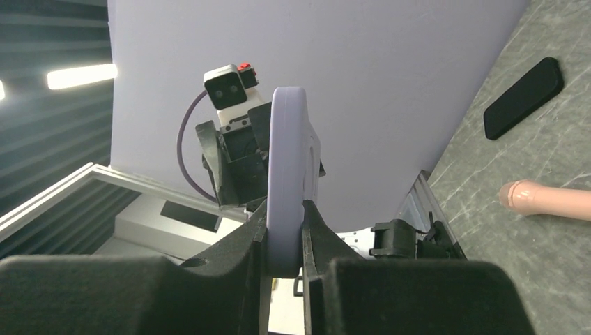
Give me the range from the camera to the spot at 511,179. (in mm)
~490 mm

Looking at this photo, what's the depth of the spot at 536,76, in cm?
~48.7 cm

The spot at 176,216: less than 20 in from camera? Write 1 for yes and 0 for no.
0

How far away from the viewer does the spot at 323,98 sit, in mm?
~757 mm

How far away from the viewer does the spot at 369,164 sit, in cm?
~82.5 cm

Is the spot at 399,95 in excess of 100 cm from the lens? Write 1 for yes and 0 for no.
0

